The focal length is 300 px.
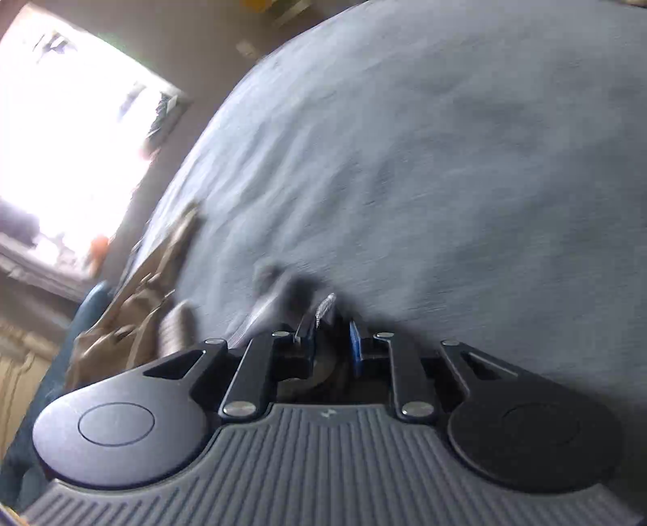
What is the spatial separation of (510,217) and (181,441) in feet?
0.485

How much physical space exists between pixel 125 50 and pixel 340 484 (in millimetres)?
2230

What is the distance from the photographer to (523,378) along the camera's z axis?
6.4 cm

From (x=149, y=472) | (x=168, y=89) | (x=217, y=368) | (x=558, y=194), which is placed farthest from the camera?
(x=168, y=89)

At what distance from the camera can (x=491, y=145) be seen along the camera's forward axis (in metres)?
0.147

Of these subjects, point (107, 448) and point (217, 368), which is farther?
point (217, 368)

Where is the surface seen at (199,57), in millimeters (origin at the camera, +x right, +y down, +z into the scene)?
(-828, -1329, 1416)

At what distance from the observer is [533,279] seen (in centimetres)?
10.2

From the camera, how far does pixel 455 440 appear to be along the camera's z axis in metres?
0.049

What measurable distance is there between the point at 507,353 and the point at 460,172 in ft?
0.348

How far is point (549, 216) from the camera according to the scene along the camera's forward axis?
0.106 metres

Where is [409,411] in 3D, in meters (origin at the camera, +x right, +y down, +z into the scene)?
(0.017, 0.031, 0.059)

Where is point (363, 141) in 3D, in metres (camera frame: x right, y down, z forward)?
(0.029, -0.113, 0.250)

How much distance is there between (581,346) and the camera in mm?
77

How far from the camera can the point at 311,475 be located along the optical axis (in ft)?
0.142

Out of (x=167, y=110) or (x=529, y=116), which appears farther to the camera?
(x=167, y=110)

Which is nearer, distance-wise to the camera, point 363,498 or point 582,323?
point 363,498

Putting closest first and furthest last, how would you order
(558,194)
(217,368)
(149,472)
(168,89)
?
(149,472), (217,368), (558,194), (168,89)

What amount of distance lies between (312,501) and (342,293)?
5.69 inches

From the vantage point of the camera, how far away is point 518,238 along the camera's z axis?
11.4 cm

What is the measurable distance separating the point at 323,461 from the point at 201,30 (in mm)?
2174

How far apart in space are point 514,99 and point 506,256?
0.116m

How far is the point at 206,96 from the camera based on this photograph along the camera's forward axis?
1557mm
